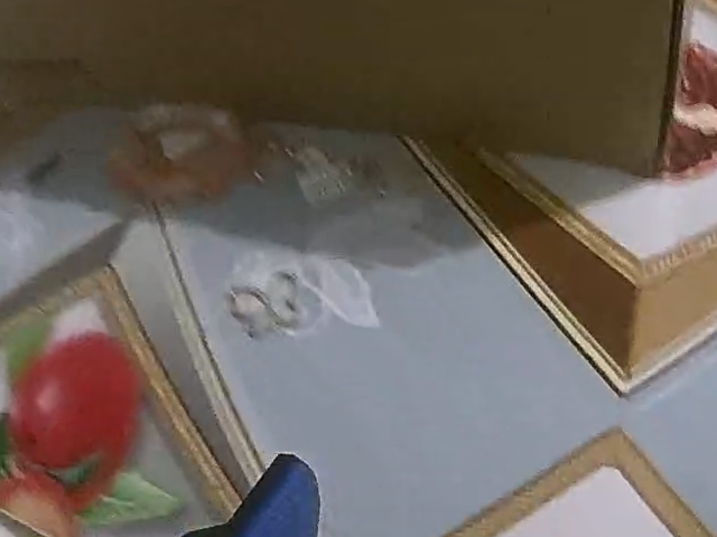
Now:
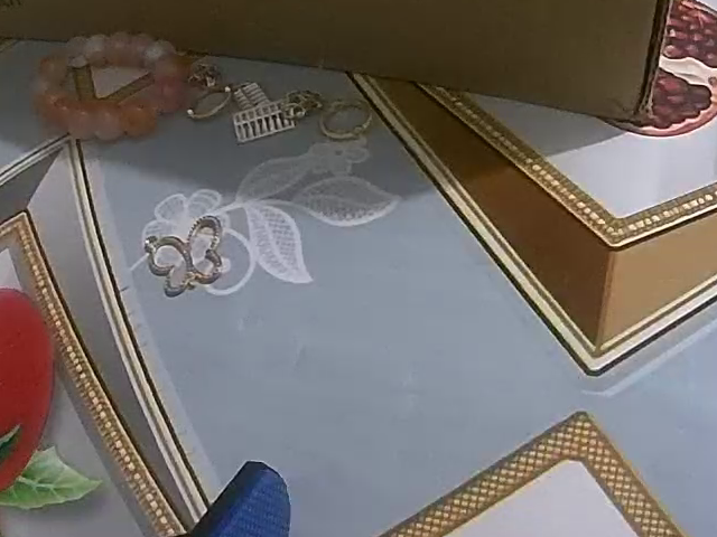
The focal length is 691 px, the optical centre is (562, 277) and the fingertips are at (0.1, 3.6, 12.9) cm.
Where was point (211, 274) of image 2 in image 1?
[290, 319]
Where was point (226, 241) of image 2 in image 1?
[302, 290]
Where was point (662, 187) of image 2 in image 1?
[681, 228]
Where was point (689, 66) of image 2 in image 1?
[702, 113]
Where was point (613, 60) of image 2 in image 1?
[633, 122]
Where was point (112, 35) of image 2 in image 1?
[176, 104]
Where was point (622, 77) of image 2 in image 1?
[641, 136]
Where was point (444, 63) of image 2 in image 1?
[482, 123]
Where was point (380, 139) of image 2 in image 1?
[431, 197]
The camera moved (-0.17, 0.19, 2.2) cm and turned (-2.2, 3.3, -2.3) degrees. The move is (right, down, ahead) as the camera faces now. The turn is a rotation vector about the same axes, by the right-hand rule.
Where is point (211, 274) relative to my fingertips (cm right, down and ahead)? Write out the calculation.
Match in image 1: (290, 319)
Lens distortion: too large to triangulate
Depth ~ 13.5 cm
Right of the camera ~ -7.5 cm
Down from the camera ~ -0.1 cm
From the fingertips = (right, down, depth) - fingertips = (-7.5, -0.1, 13.5) - (0.1, 3.6, 12.9) = (-7.6, -3.7, 0.6) cm
Would the fingertips close on that exact spot? no
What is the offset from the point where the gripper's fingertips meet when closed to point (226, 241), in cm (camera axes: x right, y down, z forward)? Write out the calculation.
Match in image 1: (302, 290)
Lens distortion: too large to triangulate
Depth ~ 13.9 cm
Right of the camera ~ -7.4 cm
Down from the camera ~ -0.8 cm
From the fingertips = (right, down, depth) - fingertips = (-7.4, -0.8, 13.9) - (0.1, 3.6, 12.9) = (-7.5, -4.4, 1.0) cm
Would the fingertips close on that exact spot? no
